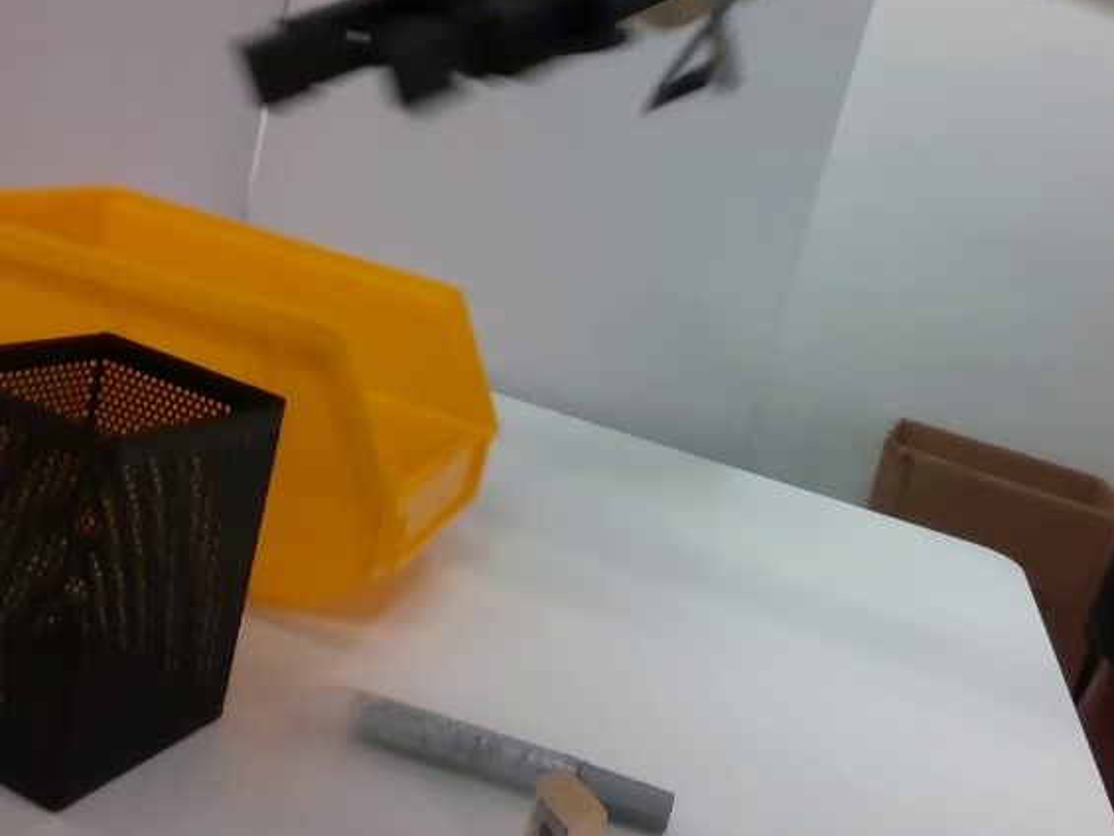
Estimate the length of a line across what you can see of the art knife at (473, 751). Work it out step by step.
Physical size: about 10.8 cm
Endpoints: (351, 712), (668, 814)
Apparent size = sqrt((668 - 351)^2 + (814 - 712)^2) = 333 px
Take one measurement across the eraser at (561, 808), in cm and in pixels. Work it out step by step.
Physical size: about 2.0 cm
Endpoints: (535, 808), (604, 808)
Apparent size = 604 - 535 = 69 px
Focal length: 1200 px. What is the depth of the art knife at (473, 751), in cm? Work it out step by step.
Distance from the camera = focal length * physical size / apparent size = 1200 * 10.8 / 333 = 38.9 cm
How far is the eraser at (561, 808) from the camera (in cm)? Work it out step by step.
Distance from the camera = focal length * physical size / apparent size = 1200 * 2.0 / 69 = 34.8 cm
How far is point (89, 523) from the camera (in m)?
0.31
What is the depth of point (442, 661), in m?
0.46
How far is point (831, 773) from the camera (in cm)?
45.6
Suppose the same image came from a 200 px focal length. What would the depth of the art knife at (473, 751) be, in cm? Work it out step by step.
Distance from the camera = focal length * physical size / apparent size = 200 * 10.8 / 333 = 6.5 cm
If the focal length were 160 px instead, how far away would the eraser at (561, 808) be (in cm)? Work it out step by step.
Distance from the camera = focal length * physical size / apparent size = 160 * 2.0 / 69 = 4.6 cm
